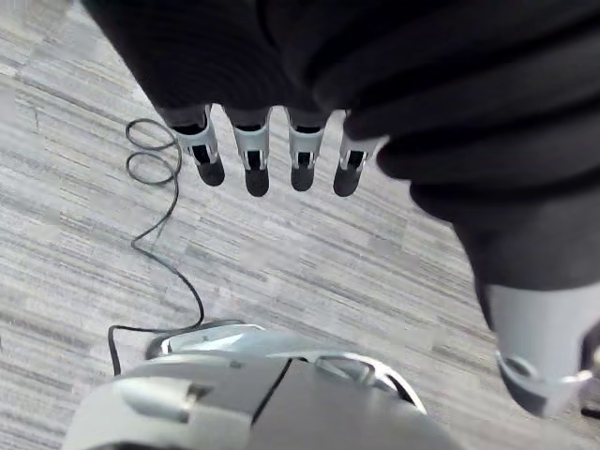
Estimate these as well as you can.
camera range to the point at <254, 134>: 16.2cm
the point at <522, 100> / the point at <538, 356> distance: 7.5cm
camera depth of the point at <178, 79>: 8.2cm
closer to viewer the point at <538, 356> vs the point at <522, 100>: The point at <522, 100>
